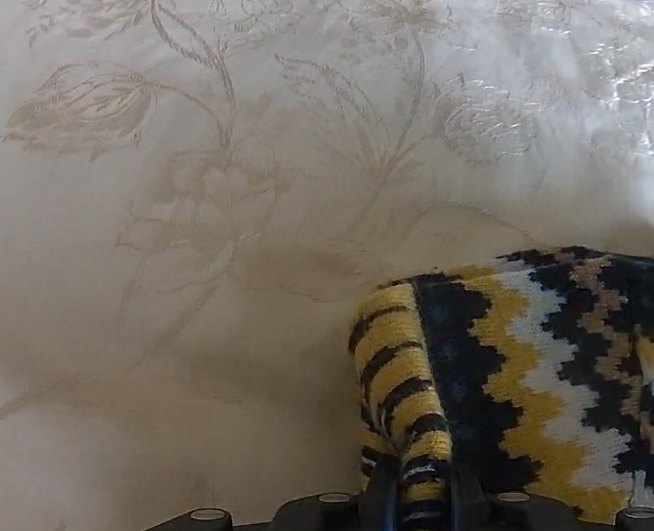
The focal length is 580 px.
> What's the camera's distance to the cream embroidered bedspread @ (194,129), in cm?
19.5
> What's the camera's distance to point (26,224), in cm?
16.4
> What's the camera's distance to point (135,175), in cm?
17.9
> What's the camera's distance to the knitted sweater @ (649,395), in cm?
16.1
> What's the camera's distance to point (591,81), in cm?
28.4
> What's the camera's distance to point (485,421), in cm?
15.0
